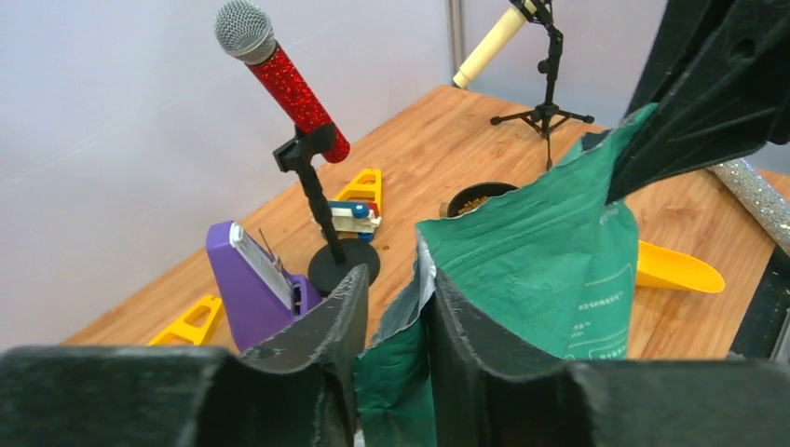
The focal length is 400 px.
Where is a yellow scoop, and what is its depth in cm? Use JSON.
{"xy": [670, 269], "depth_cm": 47.4}
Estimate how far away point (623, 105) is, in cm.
76.6
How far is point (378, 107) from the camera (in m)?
0.879
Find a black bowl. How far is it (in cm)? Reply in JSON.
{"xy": [465, 196], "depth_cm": 62.5}
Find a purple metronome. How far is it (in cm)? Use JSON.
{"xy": [270, 295], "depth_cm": 45.6}
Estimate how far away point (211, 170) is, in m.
0.665
